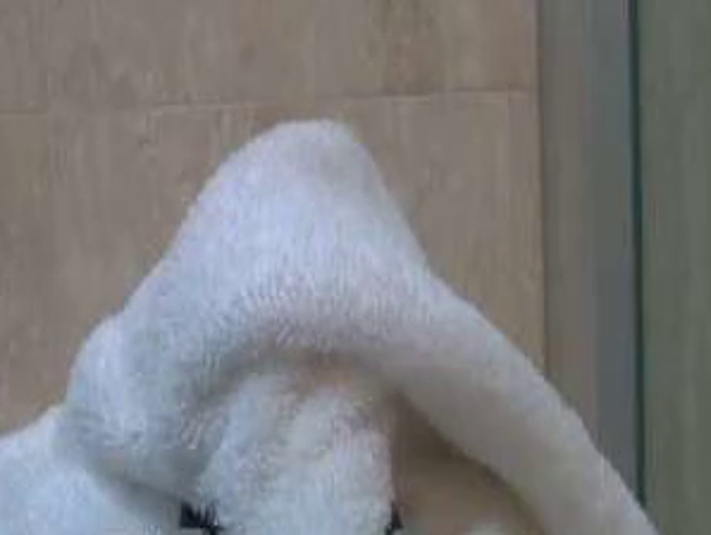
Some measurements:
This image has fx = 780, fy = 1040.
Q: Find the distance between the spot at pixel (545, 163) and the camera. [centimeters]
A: approx. 42.6cm
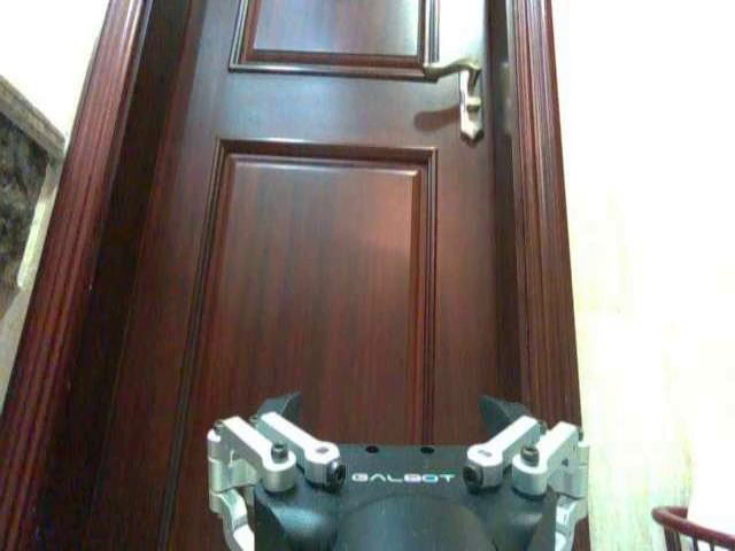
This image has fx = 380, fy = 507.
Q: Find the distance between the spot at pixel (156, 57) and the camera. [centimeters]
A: approx. 74.0cm
